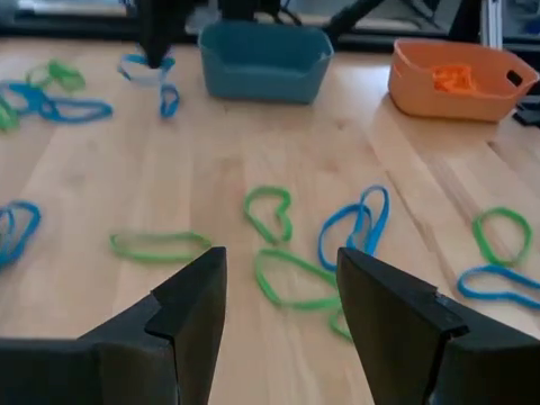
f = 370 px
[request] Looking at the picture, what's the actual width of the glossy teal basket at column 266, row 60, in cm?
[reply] Around 14cm.
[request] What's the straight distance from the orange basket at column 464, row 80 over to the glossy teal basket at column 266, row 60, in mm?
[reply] Around 247mm.
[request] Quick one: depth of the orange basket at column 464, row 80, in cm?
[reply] Around 44cm.
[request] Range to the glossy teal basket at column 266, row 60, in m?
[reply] Around 0.49m.
